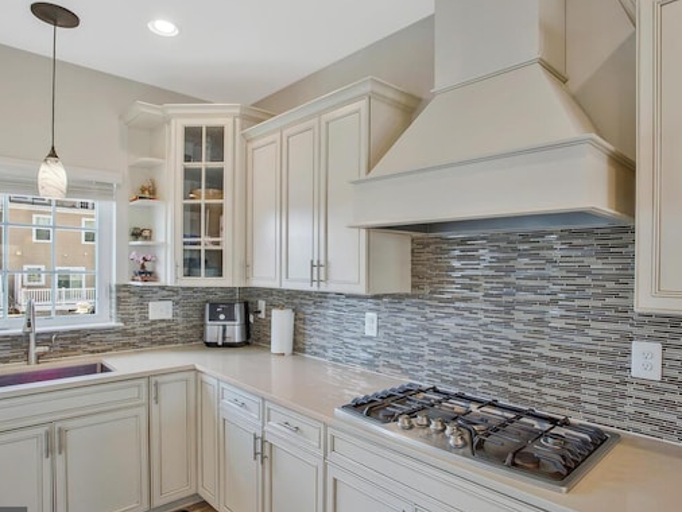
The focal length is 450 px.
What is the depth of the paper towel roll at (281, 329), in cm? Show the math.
Opposite edges: (283, 308), (281, 355)
True size ≈ 29.2 cm
Size in pixels = √((283 - 281)² + (355 - 308)²) = 47 px
Depth = focal length × true size / size in pixels = 450 × 29.2 / 47 = 279.6 cm
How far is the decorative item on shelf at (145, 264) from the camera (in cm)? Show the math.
Opposite edges: (143, 253), (143, 282)
True size ≈ 18.6 cm
Size in pixels = 282 - 253 = 29 px
Depth = focal length × true size / size in pixels = 450 × 18.6 / 29 = 288.6 cm
